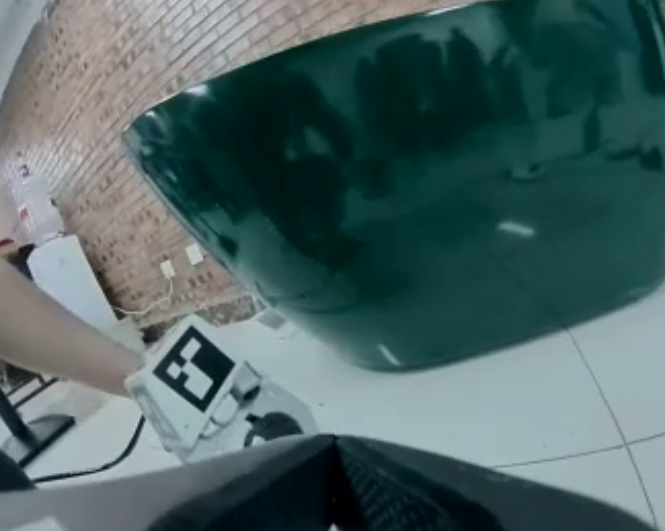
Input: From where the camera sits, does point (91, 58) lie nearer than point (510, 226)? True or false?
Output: false
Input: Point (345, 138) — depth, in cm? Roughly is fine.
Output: 41 cm
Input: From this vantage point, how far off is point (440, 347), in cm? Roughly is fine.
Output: 54 cm
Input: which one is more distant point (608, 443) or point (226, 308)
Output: point (226, 308)
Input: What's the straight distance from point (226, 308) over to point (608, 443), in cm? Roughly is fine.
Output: 148 cm
